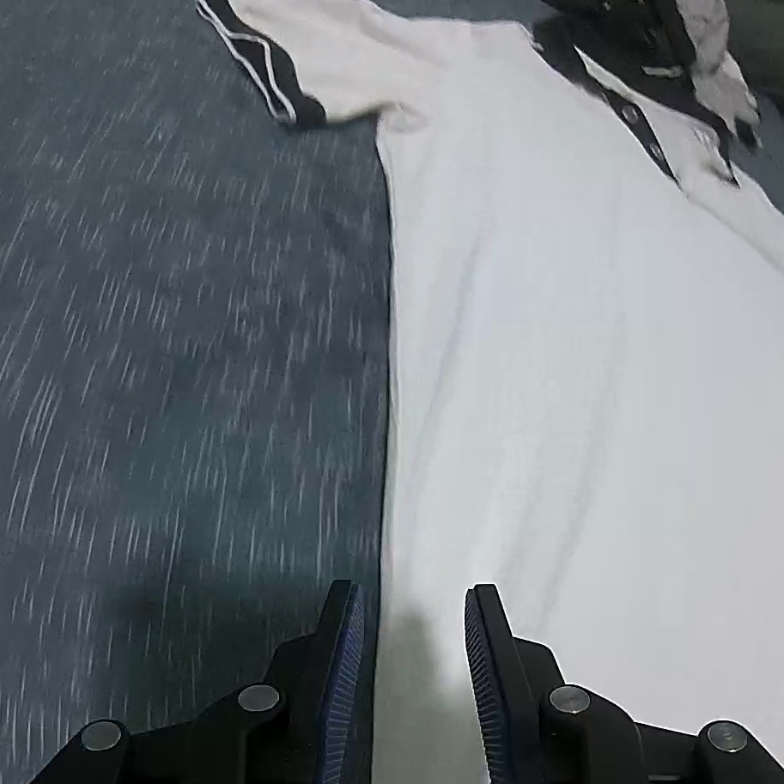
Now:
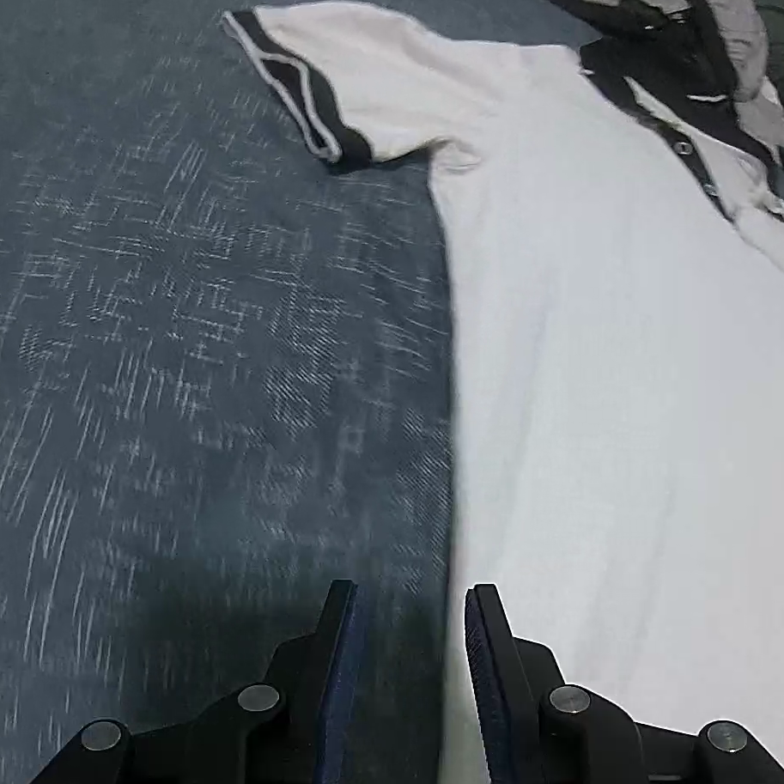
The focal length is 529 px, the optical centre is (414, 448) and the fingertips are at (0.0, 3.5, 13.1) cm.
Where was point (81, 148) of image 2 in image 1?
[71, 115]
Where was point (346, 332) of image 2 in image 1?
[297, 260]
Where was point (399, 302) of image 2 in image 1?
[344, 238]
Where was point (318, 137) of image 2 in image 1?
[278, 104]
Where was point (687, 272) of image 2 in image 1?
[624, 223]
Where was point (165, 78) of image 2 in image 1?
[145, 56]
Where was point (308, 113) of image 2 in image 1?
[270, 84]
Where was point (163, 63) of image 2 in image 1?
[144, 43]
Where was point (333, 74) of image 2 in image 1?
[293, 49]
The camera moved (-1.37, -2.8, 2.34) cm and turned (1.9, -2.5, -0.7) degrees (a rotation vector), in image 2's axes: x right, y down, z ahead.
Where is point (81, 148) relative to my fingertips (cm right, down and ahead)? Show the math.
In image 1: (71, 115)
Lens distortion: too large to triangulate
Depth ~ 15.8 cm
Right of the camera ~ -13.7 cm
Down from the camera ~ -12.3 cm
From the fingertips = (right, down, depth) - fingertips = (-13.7, -12.3, 15.8) - (0.0, 3.5, 13.1) = (-13.7, -15.8, 2.7) cm
Is that point where the fingertips would close? no
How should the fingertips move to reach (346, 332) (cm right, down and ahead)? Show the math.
In image 1: (297, 260)
Lens distortion: too large to triangulate
Depth ~ 17.9 cm
Right of the camera = (x - centre x) * depth / focal length = (346 - 414) * 17.9 / 529 = -2.3 cm
Down from the camera = (y - centre y) * depth / focal length = (332 - 448) * 17.9 / 529 = -3.9 cm
From the fingertips = (right, down, depth) - fingertips = (-2.3, -3.9, 17.9) - (0.0, 3.5, 13.1) = (-2.3, -7.4, 4.8) cm
Is that point where the fingertips would close? no
